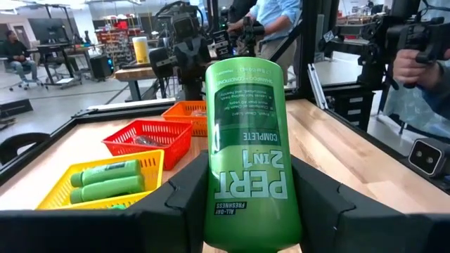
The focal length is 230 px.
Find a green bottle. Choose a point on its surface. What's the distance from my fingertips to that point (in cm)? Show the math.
Where the fingertips would meet: at (247, 169), depth: about 11.0 cm
Green bottle: at (247, 147), depth: about 8.5 cm
Ahead = object depth - fingertip depth = 8.5 - 11.0 = -2.5 cm
Right of the fingertips: about -0.2 cm
Down from the fingertips: about -1.2 cm
Straight-line distance = sqrt(ahead^2 + right^2 + down^2) = sqrt((-2.5)^2 + (-0.2)^2 + (-1.2)^2) = 2.8 cm
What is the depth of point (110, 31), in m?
4.19
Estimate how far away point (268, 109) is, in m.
0.09
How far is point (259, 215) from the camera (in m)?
0.07
